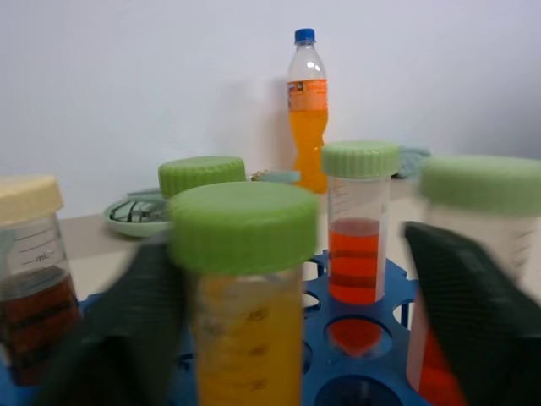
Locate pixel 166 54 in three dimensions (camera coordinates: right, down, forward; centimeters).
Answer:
(-15.3, -22.2, 49.0)

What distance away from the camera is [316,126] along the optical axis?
19.98 inches

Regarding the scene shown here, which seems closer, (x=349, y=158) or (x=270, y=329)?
(x=270, y=329)

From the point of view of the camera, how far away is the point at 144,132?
0.503 metres

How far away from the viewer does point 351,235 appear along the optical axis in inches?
6.07

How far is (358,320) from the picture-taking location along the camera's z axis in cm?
15.6

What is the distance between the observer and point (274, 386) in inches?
3.23

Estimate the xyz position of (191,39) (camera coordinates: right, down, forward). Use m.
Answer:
(-0.117, -0.248, 0.497)

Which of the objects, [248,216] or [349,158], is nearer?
[248,216]

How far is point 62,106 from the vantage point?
459mm

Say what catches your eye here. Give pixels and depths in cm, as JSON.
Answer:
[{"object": "green-capped yellow tube", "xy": [246, 331], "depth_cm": 7.4}]

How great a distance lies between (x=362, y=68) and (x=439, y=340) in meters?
0.599

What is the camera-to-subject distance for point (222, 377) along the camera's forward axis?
0.080 meters

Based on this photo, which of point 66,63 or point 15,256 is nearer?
point 15,256

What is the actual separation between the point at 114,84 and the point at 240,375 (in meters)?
0.499

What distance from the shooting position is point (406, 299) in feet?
0.532
